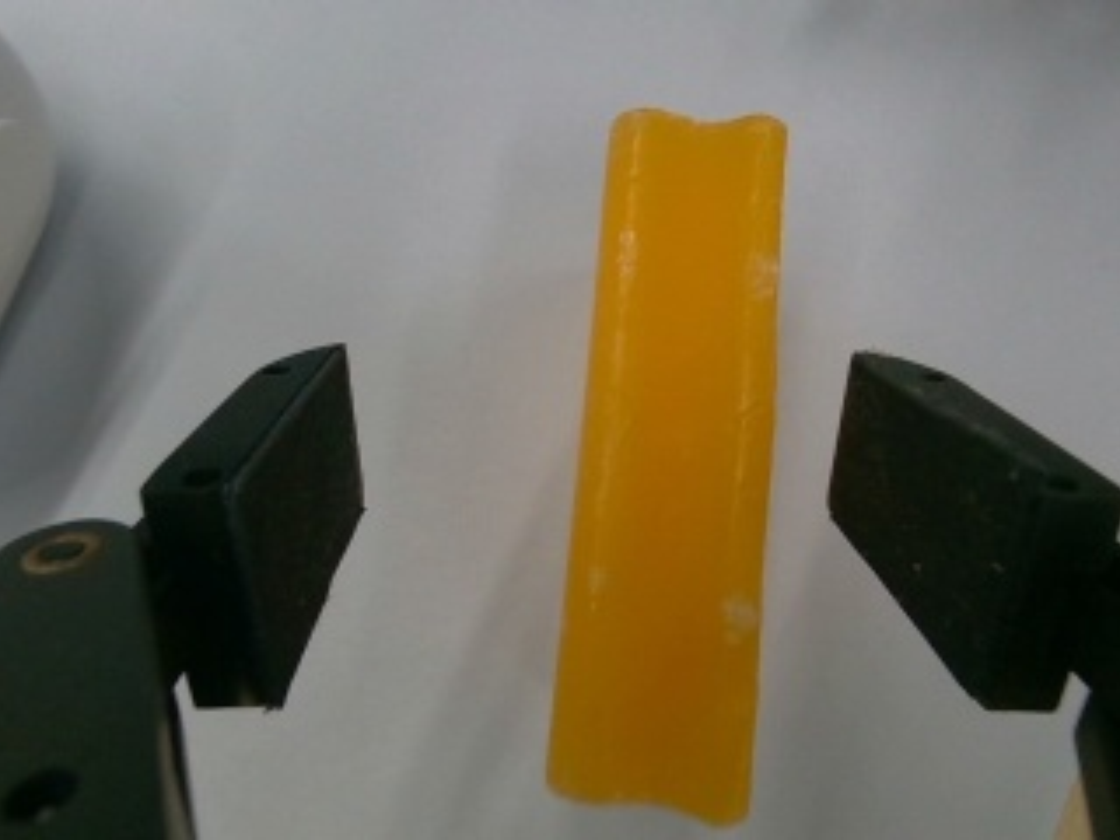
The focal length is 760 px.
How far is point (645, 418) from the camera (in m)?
0.11
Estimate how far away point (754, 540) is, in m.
0.11
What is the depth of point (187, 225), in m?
0.20
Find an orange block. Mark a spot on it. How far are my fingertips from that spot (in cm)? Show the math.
Where the fingertips would meet: pixel (579, 387), depth ~ 10.8 cm
Orange block: pixel (680, 474), depth ~ 11.1 cm
Ahead = object depth - fingertip depth = 11.1 - 10.8 = 0.3 cm
Right of the fingertips ~ 1.5 cm
Down from the fingertips ~ 1.2 cm
Straight-line distance = sqrt(ahead**2 + right**2 + down**2) = sqrt(0.3**2 + 1.5**2 + 1.2**2) = 1.9 cm
